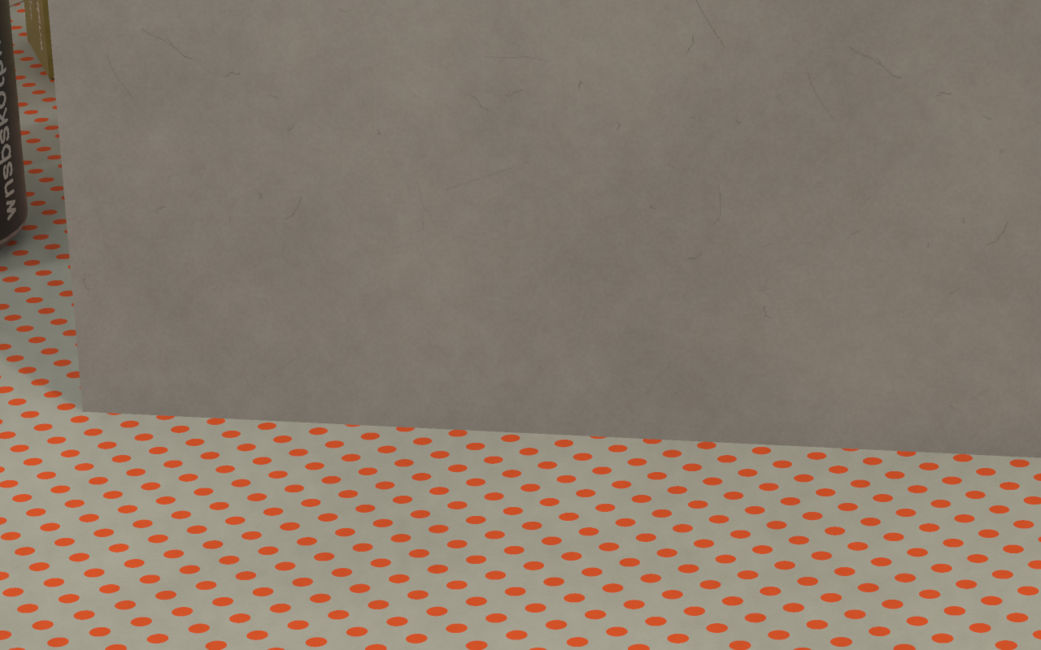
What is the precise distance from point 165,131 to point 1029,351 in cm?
18.7

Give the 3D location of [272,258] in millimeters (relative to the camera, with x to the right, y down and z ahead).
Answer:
(-53, -14, 725)

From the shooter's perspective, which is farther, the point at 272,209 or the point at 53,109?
the point at 53,109

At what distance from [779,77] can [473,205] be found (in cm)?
7.1

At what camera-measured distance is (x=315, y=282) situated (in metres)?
0.72

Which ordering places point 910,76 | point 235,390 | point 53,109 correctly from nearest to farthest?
point 910,76
point 235,390
point 53,109

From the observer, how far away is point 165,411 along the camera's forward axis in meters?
0.74

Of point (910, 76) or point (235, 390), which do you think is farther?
point (235, 390)

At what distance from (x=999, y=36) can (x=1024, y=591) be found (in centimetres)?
11.2

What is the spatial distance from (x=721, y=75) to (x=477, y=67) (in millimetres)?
51

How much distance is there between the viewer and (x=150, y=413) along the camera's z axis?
2.442 feet

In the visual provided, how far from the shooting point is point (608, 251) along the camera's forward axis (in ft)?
2.33

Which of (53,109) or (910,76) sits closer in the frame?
(910,76)

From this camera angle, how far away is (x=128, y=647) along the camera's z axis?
0.64m

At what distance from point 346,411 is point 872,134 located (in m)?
0.13

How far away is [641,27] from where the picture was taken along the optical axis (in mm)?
690

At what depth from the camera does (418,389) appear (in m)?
0.73

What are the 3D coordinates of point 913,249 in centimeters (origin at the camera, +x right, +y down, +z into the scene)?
(8.1, -1.5, 69.6)

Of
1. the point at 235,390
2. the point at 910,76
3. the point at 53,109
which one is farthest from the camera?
the point at 53,109

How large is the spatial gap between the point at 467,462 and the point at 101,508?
0.08 meters

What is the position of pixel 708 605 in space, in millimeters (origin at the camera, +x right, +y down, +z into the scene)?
(36, 54, 647)

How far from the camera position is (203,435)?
2.403ft

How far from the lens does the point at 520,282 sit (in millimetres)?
716
